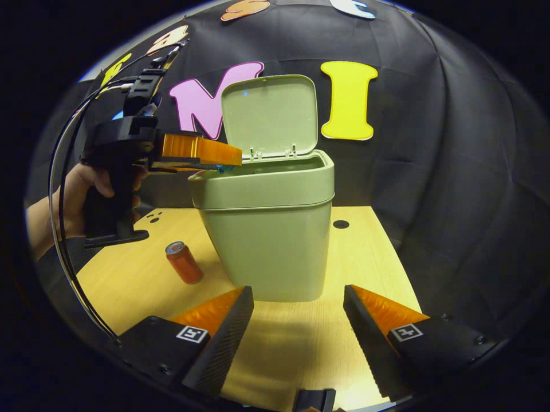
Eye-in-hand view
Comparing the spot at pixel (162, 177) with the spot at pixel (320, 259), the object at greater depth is the spot at pixel (162, 177).
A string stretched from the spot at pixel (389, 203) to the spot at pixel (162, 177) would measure 985 millimeters.
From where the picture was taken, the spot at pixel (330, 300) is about 314 millimeters away.
